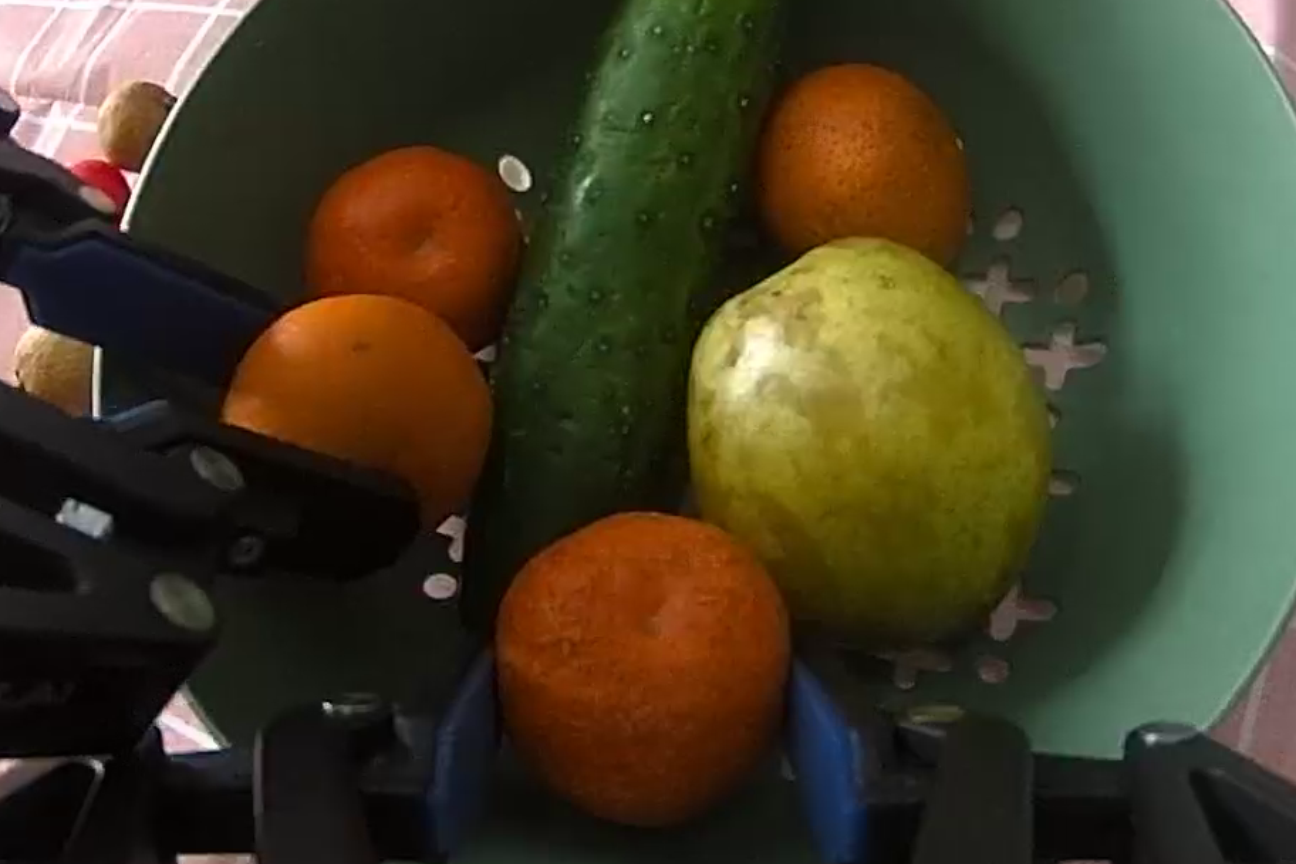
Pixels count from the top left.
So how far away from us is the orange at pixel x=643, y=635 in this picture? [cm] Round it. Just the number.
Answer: 12
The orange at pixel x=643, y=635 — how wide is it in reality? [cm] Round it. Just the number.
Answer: 4
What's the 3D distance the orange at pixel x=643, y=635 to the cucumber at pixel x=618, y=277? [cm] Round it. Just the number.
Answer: 8
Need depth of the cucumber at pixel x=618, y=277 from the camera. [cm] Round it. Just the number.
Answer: 18
